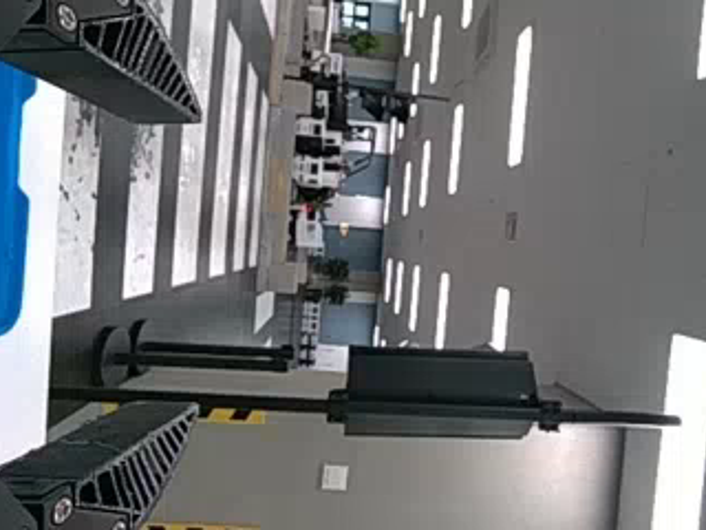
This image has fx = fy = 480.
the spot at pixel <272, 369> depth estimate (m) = 2.34
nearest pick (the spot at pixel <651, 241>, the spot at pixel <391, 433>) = spot at pixel <391, 433>
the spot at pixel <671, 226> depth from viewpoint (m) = 2.15
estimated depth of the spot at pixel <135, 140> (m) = 2.42
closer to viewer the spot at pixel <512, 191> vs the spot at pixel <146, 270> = spot at pixel <146, 270>
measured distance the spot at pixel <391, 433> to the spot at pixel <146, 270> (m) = 1.66
